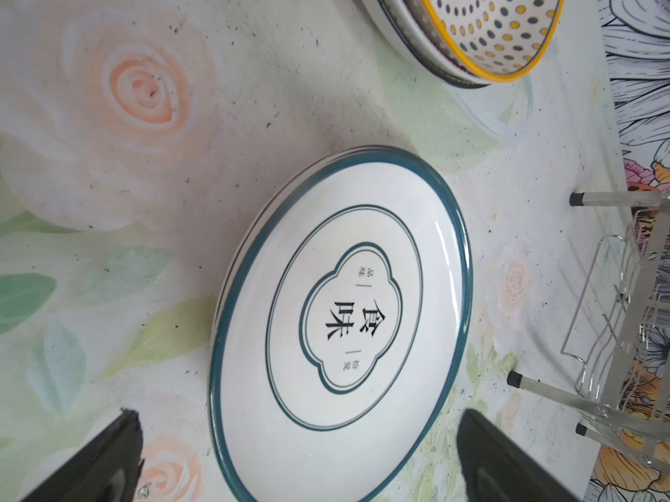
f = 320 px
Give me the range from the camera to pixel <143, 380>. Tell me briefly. Around 14.4 centimetres.
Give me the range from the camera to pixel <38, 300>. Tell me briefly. Around 11.5 centimetres.
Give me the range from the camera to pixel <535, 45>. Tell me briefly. Around 22.5 centimetres.
